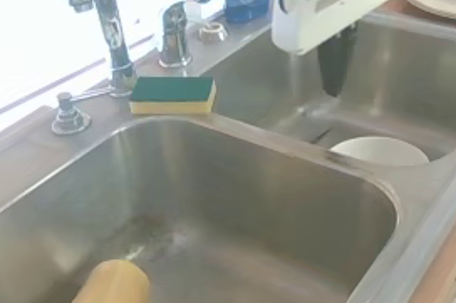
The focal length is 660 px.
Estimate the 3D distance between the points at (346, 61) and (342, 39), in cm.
3.3
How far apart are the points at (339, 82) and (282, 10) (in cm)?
16.6
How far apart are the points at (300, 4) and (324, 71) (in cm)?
14.2
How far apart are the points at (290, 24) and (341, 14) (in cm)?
8.4
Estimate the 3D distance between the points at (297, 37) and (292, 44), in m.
0.009
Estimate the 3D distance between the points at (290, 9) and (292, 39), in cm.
3.2
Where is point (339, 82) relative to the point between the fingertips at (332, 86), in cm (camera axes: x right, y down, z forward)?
0.8, -0.4, -0.7
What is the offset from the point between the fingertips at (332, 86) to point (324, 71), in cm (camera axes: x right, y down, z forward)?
-1.2, -1.6, -2.6
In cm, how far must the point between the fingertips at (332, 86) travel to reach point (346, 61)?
3.8
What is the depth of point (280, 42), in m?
0.689
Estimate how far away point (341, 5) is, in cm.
72.3
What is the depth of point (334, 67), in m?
0.779
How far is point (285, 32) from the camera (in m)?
0.678
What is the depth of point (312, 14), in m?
0.686
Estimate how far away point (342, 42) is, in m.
0.774
